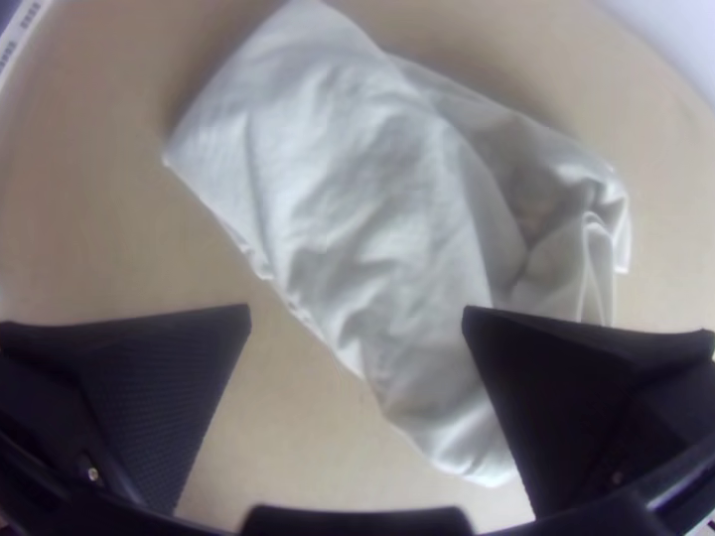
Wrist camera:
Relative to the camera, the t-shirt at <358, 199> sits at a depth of 6.1 in.
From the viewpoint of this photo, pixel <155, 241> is 8.8 in away.
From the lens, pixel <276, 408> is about 8.5 in away.
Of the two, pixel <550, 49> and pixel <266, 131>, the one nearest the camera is pixel <266, 131>.
